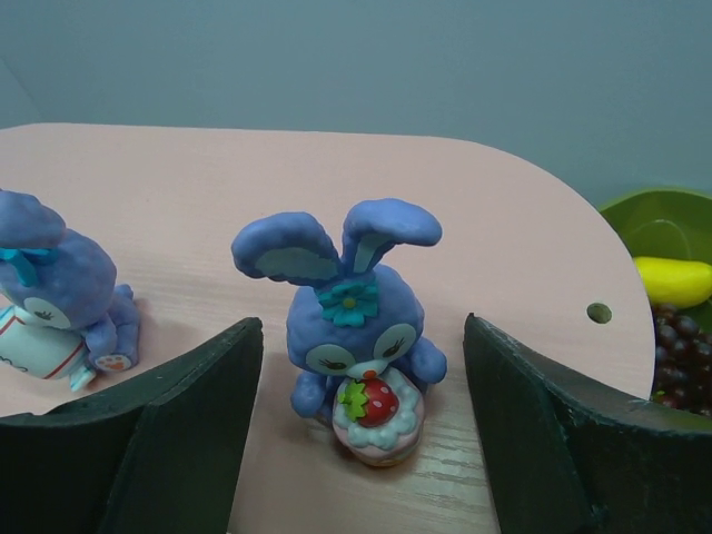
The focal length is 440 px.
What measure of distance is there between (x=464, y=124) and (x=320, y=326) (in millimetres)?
434

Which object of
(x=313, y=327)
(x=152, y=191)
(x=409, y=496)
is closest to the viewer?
(x=313, y=327)

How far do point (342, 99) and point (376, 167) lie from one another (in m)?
0.334

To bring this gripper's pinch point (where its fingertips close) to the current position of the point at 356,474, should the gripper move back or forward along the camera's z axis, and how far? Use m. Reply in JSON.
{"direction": "back", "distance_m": 0.018}

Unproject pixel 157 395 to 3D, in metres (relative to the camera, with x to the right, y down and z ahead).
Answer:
(-0.038, 0.023, 0.081)

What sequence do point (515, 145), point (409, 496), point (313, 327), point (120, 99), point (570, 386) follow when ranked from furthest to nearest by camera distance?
point (120, 99), point (515, 145), point (409, 496), point (313, 327), point (570, 386)

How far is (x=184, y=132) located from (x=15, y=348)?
0.473 feet

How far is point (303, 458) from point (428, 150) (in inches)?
5.78

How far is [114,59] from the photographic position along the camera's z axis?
0.554 metres

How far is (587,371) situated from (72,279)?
16.3cm

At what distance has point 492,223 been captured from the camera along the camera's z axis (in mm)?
181

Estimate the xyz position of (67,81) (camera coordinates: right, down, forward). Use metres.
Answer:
(-0.418, -0.270, 0.607)

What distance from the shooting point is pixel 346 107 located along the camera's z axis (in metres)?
0.509

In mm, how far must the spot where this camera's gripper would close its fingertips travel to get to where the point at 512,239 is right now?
73

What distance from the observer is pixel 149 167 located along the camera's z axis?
22.6 centimetres

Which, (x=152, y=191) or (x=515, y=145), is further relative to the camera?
(x=515, y=145)

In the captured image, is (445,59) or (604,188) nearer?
(445,59)

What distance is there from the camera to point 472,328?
0.447 feet

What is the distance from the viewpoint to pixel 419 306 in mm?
118

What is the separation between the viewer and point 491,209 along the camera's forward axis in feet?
0.606

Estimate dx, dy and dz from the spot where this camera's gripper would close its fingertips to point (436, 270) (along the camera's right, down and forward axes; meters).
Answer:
(0.029, -0.019, 0.021)

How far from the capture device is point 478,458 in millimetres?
130

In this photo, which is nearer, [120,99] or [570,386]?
[570,386]

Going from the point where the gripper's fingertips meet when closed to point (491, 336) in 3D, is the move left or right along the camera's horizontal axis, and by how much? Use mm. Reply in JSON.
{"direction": "right", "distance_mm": 36}

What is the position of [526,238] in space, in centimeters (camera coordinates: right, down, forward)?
(6.5, -1.4, 17.4)

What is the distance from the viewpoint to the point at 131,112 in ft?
2.018

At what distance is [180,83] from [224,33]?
0.350 feet
